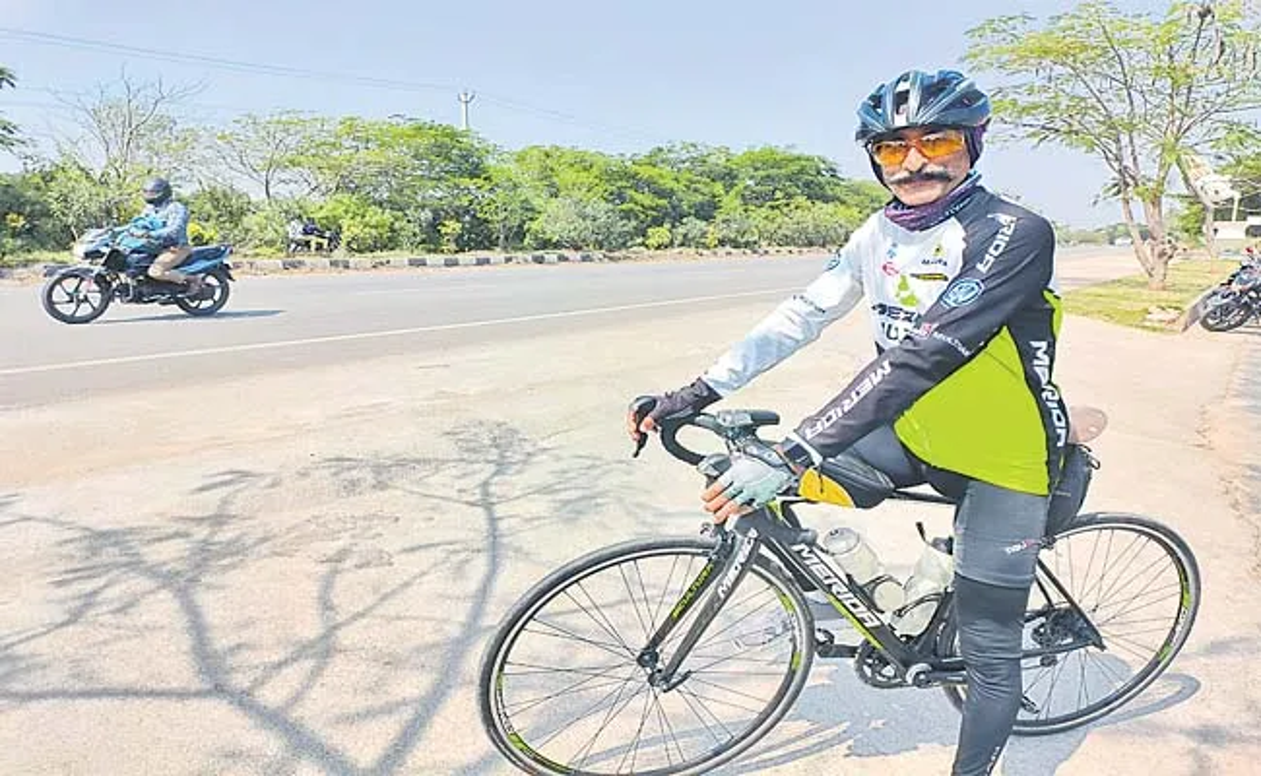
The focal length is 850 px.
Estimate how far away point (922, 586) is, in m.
2.246
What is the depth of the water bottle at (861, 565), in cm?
217.0
